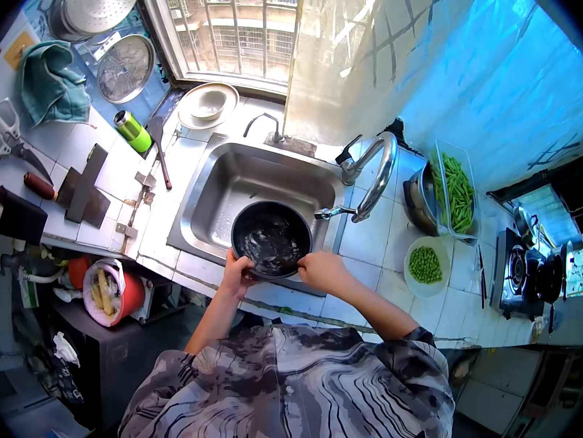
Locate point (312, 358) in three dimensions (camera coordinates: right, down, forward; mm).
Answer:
(33, 211, 294)

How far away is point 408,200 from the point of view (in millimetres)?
579

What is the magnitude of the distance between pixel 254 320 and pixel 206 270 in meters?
0.208

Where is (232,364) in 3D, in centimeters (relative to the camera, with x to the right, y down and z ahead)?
(-8.7, 21.4, 27.5)

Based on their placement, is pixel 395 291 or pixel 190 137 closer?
pixel 395 291

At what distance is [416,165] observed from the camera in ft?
2.479

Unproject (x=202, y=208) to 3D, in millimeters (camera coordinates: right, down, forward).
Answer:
(-305, -37, 728)

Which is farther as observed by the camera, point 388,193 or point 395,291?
point 388,193

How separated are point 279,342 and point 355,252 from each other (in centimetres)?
39.5

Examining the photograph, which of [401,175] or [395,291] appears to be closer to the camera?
[395,291]

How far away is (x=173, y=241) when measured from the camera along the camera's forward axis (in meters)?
0.617

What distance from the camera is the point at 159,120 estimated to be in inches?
26.83

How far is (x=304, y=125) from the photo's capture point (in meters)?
0.590

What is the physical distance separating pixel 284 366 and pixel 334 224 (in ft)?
1.505

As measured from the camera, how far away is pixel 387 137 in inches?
14.73

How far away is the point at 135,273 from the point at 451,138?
117.7 cm

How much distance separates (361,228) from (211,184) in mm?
510

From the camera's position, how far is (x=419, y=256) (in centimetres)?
61.7

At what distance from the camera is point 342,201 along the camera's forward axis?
2.240 ft

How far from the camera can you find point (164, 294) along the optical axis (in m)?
0.918

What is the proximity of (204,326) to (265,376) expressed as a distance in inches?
7.61
